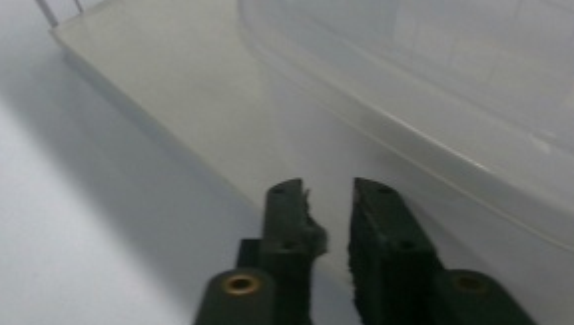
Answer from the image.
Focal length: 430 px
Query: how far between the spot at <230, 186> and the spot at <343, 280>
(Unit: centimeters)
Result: 5.4 cm
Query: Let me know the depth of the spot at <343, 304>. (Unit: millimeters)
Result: 143 mm
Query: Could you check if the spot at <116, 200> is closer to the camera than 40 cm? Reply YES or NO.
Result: YES
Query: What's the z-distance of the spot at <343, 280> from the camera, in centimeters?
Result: 14.4 cm
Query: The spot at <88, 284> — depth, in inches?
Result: 6.2 in
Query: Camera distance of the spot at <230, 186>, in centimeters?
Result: 16.3 cm
